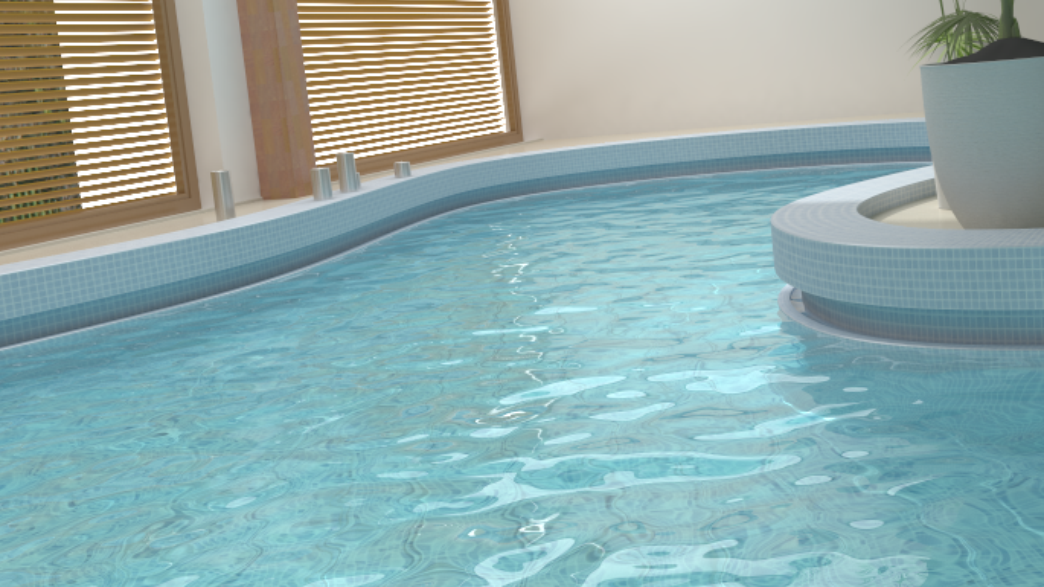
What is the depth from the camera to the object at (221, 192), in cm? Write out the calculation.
Edge pixels: (219, 170), (226, 219)
Real size across the view ≈ 30.1 cm
Apparent size = sqrt((226 - 219)^2 + (219 - 170)^2) = 49 px
Focal length ≈ 1350 px
Distance = focal length * real size / apparent size = 1350 * 30.1 / 49 = 829.3 cm
